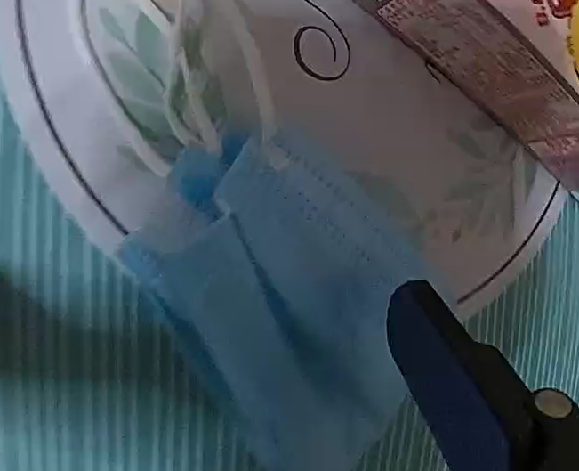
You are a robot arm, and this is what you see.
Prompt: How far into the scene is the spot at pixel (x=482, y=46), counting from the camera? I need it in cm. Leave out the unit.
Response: 13.0

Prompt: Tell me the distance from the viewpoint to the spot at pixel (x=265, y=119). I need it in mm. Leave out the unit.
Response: 132

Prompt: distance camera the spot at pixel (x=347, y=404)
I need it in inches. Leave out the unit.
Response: 5.4

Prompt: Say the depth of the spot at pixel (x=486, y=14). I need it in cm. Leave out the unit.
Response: 11.8

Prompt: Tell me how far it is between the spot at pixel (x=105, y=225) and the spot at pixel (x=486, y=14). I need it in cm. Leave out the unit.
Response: 10.3

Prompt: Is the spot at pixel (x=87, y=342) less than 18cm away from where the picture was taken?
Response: Yes

